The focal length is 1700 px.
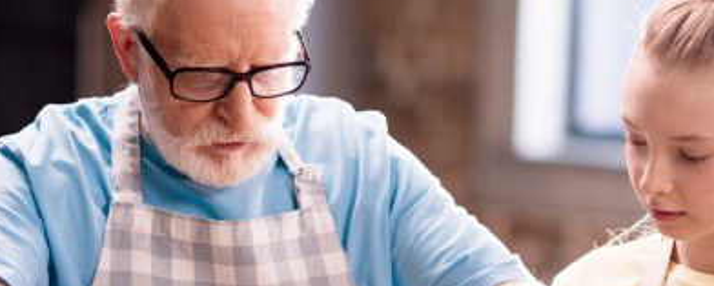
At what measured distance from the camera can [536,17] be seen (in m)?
4.45

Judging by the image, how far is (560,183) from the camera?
4356 millimetres

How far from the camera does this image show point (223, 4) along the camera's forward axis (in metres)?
1.85

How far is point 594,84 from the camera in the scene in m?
4.51

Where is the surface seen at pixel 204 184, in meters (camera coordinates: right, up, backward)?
(-0.18, -0.05, -1.98)

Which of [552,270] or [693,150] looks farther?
[552,270]

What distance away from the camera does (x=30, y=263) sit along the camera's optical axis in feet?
6.11

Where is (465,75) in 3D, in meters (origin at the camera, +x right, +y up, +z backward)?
(0.29, 0.18, -4.53)

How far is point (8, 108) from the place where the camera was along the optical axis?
5.33m

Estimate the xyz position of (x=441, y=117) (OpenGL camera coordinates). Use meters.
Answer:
(0.23, 0.07, -4.60)

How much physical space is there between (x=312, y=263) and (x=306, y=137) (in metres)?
0.18

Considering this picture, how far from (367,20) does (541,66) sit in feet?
1.73

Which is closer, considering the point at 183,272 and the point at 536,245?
the point at 183,272

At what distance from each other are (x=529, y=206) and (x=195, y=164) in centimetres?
254

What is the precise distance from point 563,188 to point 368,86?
681 millimetres

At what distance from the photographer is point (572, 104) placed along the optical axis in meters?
4.50

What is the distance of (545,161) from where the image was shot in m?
4.41

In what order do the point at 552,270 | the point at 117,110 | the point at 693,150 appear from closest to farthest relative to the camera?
the point at 693,150, the point at 117,110, the point at 552,270

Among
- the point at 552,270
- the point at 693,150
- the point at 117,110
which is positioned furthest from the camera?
the point at 552,270

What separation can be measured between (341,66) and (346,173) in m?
2.58

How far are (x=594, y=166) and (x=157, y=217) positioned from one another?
246 centimetres

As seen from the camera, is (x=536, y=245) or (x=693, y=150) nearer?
(x=693, y=150)

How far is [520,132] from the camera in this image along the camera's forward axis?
14.6 feet
